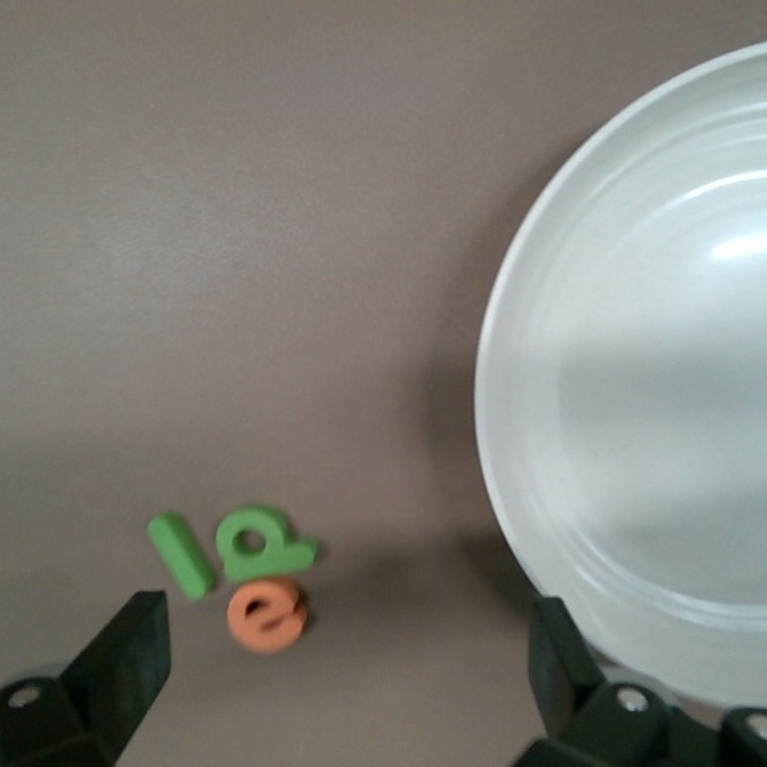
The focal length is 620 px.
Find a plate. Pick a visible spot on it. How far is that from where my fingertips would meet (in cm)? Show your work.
Where the fingertips would meet: at (354, 611), depth ≈ 16.4 cm
Plate: at (691, 355), depth ≈ 19.9 cm
Ahead = object depth − fingertip depth = 19.9 − 16.4 = 3.5 cm
Right of the fingertips ≈ 10.6 cm
Down from the fingertips ≈ -7.0 cm
Distance = √(ahead² + right² + down²) = √(3.5² + 10.6² + (-7.0)²) = 13.2 cm
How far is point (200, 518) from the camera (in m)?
0.221
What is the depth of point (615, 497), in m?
0.205
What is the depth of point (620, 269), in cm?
19.5
